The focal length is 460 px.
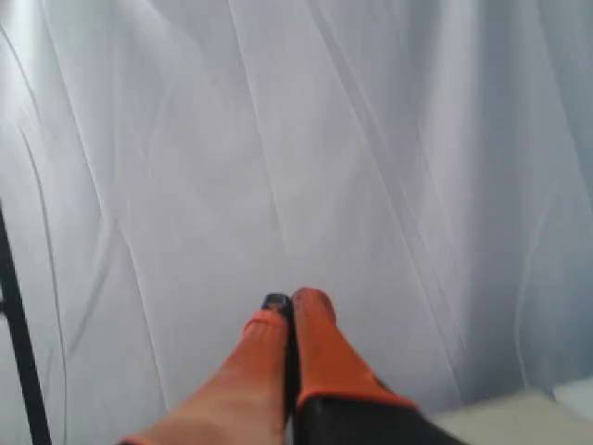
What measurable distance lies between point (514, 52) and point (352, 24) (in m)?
0.240

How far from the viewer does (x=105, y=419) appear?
675 millimetres

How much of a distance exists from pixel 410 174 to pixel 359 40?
0.207 meters

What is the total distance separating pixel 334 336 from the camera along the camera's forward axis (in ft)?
0.298

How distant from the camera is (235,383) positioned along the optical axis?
0.074 m

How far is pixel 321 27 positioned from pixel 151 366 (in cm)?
54.7

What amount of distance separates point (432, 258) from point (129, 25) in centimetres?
54.5

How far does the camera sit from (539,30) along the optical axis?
2.195ft

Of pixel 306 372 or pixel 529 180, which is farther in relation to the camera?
pixel 529 180

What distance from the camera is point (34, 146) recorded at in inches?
25.18

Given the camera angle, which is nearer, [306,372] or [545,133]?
[306,372]

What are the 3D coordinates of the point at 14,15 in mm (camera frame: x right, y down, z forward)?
(-380, -253, 622)

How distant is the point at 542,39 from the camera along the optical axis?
67.0cm

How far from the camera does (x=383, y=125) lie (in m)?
0.666

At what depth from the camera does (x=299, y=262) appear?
2.212ft

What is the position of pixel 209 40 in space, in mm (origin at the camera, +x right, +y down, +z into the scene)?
(-120, -226, 641)
